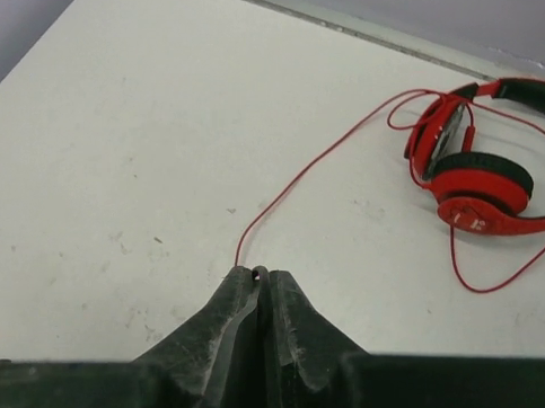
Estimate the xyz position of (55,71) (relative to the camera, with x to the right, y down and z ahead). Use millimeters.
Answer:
(-321, -196, 725)

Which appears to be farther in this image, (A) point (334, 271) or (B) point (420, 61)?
(B) point (420, 61)

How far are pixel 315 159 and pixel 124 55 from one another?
0.339 metres

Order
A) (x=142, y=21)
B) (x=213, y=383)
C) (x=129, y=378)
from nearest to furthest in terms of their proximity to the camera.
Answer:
(x=129, y=378), (x=213, y=383), (x=142, y=21)

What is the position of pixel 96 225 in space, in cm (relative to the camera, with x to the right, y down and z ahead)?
(-21.4, 2.7, 59.4)

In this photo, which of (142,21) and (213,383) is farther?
(142,21)

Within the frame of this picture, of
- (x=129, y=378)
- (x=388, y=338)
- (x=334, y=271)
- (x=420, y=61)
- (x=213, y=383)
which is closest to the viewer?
(x=129, y=378)

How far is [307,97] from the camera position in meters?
0.613

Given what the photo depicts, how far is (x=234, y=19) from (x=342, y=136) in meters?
0.256

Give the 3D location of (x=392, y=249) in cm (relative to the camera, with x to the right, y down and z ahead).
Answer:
(12.4, 4.7, 50.8)

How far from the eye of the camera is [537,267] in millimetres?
470

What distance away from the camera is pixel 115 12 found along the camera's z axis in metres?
0.753

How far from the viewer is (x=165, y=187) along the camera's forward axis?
1.960 feet

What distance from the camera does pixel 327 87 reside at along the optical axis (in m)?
0.613

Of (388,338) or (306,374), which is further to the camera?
(388,338)

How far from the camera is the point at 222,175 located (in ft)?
1.930

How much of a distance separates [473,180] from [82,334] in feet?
1.424

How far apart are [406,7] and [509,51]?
131 millimetres

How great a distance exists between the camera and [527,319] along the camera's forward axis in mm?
452

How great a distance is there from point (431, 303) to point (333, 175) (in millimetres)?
176

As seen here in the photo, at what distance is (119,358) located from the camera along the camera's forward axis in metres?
0.515

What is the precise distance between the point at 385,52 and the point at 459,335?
35.4 centimetres

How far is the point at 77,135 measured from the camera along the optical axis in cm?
66.2
